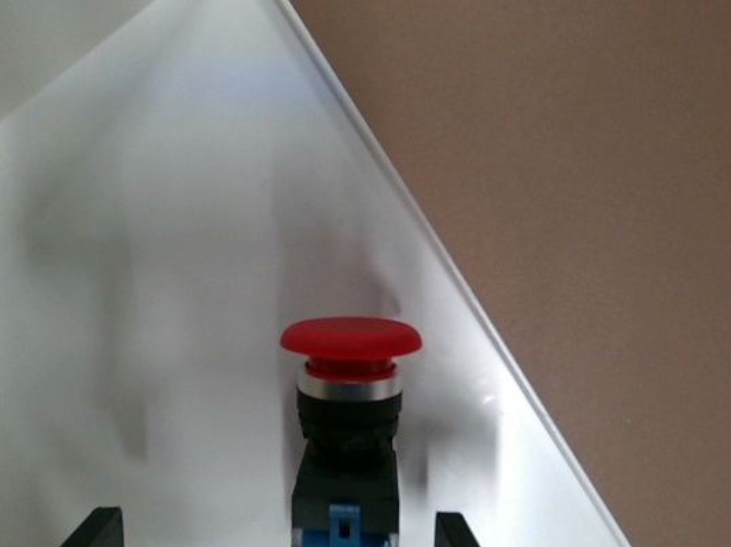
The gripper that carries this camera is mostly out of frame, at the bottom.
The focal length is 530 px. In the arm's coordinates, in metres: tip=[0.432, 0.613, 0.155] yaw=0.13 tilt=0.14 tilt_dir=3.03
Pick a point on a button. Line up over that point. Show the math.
Button: pixel (349, 451)
Going straight down, the gripper lands at: (294, 500)
Error right in the picture ≈ 0.021 m
Error up in the picture ≈ 0.030 m
Picture right, in the arm's axes = (cos(yaw), sin(yaw)) = (cos(0.13), sin(0.13)) = (0.992, 0.130)
Picture up, in the arm's axes = (-sin(yaw), cos(yaw)) = (-0.130, 0.992)
Move = error right · picture right + error up · picture up = 0.021 · (0.992, 0.130) + 0.030 · (-0.130, 0.992) = (0.017, 0.032) m
New position = tip + move = (0.432, 0.613) + (0.017, 0.032) = (0.449, 0.645) m
Distance to move = √(0.017² + 0.032²) = 0.036 m
Lined up before moving (within 0.02 m)? 0.036 ≥ 0.02, so no
